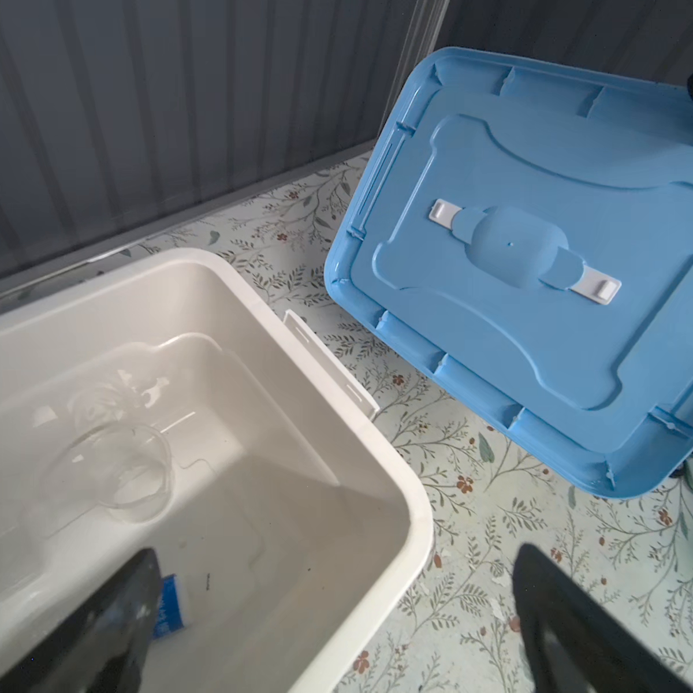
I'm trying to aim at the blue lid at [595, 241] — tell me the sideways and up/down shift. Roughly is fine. I'd say 194mm right and 24mm up.
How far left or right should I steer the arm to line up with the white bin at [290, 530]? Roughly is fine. Close to 36mm left.
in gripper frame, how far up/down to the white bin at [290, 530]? The gripper should go 200mm down.
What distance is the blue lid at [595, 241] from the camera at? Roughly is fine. 286mm from the camera.
